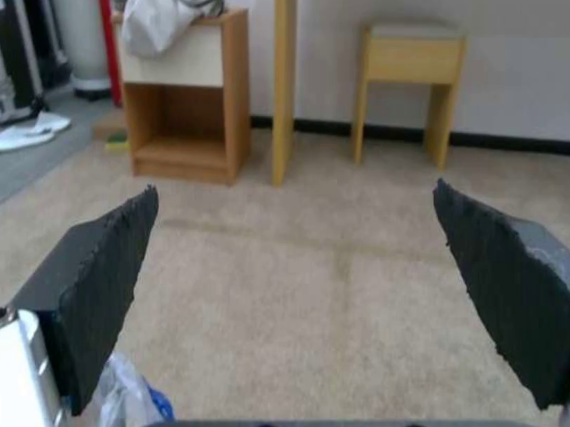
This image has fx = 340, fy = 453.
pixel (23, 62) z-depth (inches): 66.7
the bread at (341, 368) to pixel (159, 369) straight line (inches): no bread in this image
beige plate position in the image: not found
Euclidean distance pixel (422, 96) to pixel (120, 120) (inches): 54.9
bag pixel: (123, 395)
